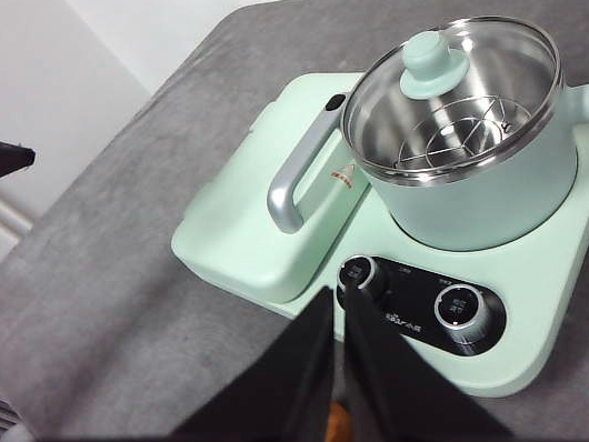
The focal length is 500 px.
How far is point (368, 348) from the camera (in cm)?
9.0
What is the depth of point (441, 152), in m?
0.353
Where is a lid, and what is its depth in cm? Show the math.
Position in the image: (462, 94)
Endpoints: (351, 148), (557, 51)
Size in the image = √((557 - 351)² + (148 - 51)²) = 228 px
Physical size ≈ 15.3 cm
Depth = focal length · physical size / size in the image = 500 · 15.3 / 228 = 33.6 cm
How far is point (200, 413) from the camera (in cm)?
7.2
